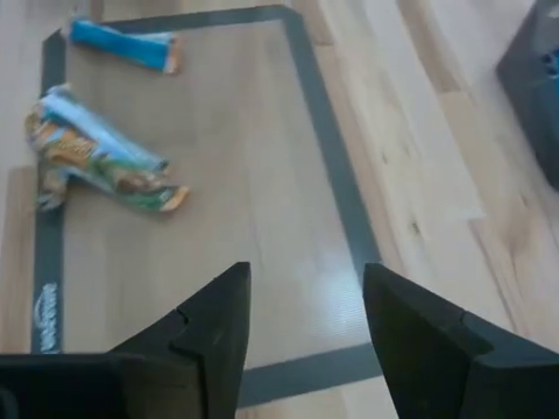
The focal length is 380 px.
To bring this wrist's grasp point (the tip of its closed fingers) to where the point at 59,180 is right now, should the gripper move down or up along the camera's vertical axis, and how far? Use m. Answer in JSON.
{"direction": "up", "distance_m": 0.043}

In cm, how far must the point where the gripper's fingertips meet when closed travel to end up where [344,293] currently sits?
22.6

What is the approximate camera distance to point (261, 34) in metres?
0.440

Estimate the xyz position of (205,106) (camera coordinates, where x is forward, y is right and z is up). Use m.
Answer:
(0.393, -0.077, 0.107)

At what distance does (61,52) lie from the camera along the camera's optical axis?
1.347 feet

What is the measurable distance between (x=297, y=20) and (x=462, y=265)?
1.089 feet

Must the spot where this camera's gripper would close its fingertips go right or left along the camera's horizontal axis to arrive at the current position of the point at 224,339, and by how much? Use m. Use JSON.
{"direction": "left", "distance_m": 0.019}

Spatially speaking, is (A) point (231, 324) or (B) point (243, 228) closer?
(A) point (231, 324)

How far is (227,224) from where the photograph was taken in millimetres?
343

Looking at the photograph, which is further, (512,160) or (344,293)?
(512,160)

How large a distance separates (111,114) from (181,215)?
0.451 feet

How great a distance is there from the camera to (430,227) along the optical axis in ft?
1.162

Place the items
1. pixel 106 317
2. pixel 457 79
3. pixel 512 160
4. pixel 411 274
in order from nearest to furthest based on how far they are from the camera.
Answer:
pixel 106 317, pixel 411 274, pixel 512 160, pixel 457 79

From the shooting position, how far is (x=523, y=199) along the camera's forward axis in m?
0.373

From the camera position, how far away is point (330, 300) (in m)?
0.321

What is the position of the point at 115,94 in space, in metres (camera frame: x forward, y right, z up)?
(0.392, -0.171, 0.120)

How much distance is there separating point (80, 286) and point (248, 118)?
0.731ft

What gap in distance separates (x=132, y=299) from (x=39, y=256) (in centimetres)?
9.2

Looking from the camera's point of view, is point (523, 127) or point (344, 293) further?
point (523, 127)

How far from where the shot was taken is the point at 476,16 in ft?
1.558

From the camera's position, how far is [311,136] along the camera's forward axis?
0.387m

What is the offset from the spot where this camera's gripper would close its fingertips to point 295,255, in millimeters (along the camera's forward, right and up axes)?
(226, 5, -21)

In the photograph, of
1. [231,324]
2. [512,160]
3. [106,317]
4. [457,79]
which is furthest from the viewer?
[457,79]

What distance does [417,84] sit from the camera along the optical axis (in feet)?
1.391

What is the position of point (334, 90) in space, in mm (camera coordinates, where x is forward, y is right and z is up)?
(413, 60, 130)

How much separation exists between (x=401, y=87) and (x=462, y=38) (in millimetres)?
119

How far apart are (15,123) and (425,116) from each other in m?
0.422
